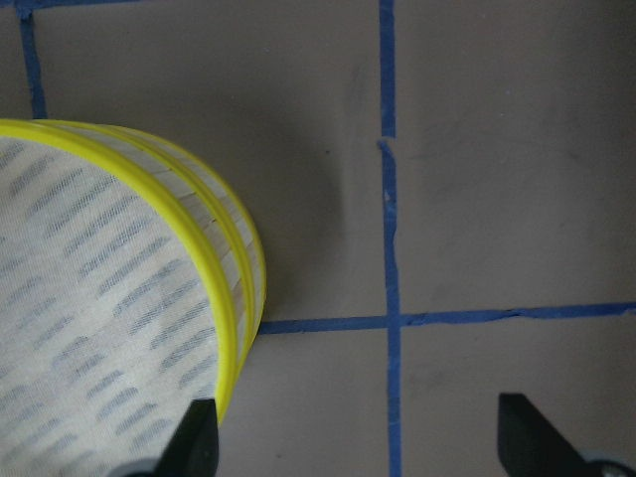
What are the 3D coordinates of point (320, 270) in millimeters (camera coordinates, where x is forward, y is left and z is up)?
(338, 0, -24)

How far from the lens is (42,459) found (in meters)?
0.27

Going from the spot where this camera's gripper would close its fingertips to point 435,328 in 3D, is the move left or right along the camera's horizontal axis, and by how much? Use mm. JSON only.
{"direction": "right", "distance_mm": 75}

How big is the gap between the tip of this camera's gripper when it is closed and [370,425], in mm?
222

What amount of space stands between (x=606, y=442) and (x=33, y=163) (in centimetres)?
44.1

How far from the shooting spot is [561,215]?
328 millimetres

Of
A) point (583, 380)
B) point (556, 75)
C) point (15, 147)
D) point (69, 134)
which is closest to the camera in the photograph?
point (69, 134)

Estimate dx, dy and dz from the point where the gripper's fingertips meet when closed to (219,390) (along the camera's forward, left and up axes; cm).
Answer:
(6.7, 6.1, -1.7)

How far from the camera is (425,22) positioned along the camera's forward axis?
30.4 centimetres

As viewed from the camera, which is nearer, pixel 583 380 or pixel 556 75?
pixel 556 75

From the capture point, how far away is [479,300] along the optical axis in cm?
34.1

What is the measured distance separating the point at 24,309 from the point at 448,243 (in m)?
0.27

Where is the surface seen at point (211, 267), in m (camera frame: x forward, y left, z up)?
(0.220, 0.052, -0.014)

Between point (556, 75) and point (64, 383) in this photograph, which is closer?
point (64, 383)

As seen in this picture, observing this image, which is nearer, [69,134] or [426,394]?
[69,134]

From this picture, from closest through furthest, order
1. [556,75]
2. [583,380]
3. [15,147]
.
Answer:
[15,147] < [556,75] < [583,380]

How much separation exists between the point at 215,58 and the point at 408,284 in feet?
0.68

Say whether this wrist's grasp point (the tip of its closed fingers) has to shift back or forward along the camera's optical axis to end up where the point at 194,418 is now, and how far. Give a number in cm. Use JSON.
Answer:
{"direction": "back", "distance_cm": 3.0}

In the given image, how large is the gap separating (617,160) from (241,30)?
27.2 centimetres

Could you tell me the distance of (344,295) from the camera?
341 millimetres

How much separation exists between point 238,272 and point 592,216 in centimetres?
25.2

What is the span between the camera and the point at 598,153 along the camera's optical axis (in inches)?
12.58

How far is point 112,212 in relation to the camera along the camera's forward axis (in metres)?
0.24

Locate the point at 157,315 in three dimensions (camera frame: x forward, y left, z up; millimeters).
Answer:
(252, 89, -42)

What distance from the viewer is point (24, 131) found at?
8.02 inches

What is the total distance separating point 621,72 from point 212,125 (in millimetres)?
279

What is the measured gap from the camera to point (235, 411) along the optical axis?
0.36m
